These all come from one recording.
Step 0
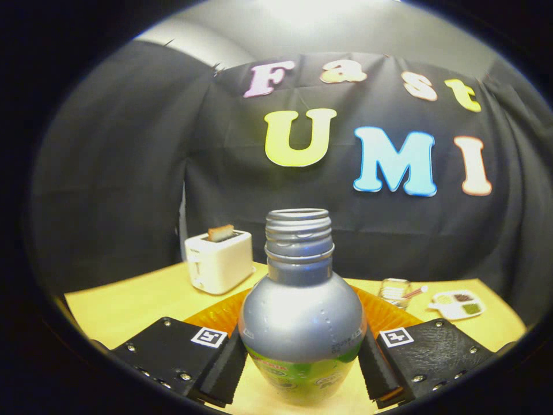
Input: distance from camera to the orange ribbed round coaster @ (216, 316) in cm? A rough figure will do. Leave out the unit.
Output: 9
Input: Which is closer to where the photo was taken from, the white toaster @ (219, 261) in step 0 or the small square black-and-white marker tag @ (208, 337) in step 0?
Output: small square black-and-white marker tag
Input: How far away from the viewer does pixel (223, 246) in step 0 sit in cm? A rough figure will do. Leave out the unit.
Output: 45
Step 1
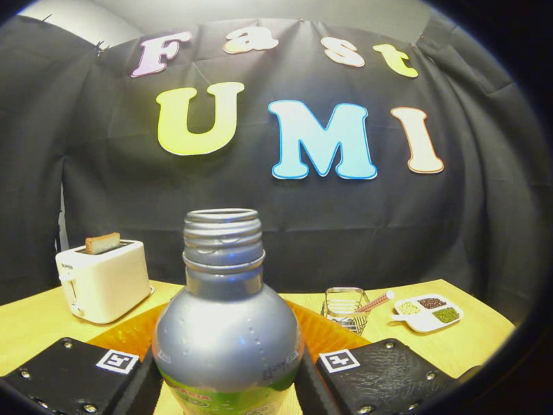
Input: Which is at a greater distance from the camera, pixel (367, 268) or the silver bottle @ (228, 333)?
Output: pixel (367, 268)
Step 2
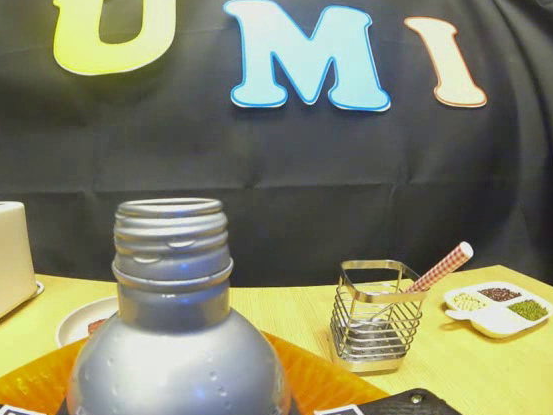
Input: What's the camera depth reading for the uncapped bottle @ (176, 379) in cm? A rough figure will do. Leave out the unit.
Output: 6
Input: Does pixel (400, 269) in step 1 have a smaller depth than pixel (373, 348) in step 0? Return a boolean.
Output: false
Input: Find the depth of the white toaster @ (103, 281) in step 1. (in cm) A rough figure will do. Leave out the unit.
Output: 28
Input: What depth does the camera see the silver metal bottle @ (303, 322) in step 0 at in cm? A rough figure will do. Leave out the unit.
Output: 6
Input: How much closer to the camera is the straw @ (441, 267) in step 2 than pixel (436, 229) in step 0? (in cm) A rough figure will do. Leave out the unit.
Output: 26
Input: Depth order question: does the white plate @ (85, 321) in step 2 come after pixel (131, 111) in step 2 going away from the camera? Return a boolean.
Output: false
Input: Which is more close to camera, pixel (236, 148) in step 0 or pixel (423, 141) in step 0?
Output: pixel (423, 141) in step 0
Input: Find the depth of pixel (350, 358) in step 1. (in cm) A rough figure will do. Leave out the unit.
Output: 7
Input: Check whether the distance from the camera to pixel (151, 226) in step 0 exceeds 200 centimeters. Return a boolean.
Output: false
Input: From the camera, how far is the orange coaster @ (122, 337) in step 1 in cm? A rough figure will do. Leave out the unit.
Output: 7
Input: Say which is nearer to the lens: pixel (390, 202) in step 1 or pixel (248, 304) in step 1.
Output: pixel (248, 304) in step 1
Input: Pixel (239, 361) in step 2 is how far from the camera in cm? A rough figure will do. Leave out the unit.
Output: 7
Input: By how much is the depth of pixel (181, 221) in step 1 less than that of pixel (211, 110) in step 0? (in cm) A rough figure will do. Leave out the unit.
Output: 32
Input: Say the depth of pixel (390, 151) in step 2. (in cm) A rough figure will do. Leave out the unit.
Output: 62
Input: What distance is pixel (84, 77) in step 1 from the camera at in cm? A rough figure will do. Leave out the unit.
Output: 65
